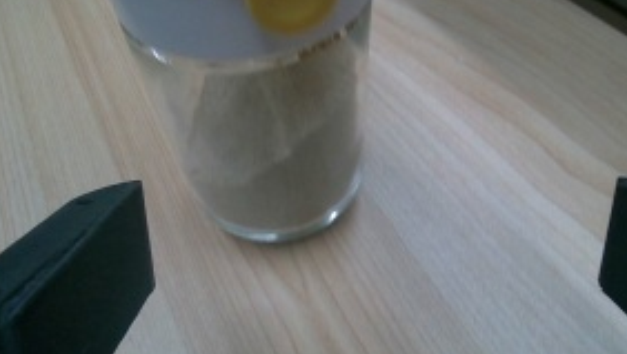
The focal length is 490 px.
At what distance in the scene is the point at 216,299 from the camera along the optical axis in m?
0.099

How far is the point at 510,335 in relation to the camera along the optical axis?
0.092 metres

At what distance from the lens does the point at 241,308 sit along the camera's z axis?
0.098m

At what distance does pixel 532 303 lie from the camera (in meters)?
0.096

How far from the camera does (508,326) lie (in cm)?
9.3

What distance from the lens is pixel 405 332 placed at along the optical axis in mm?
93
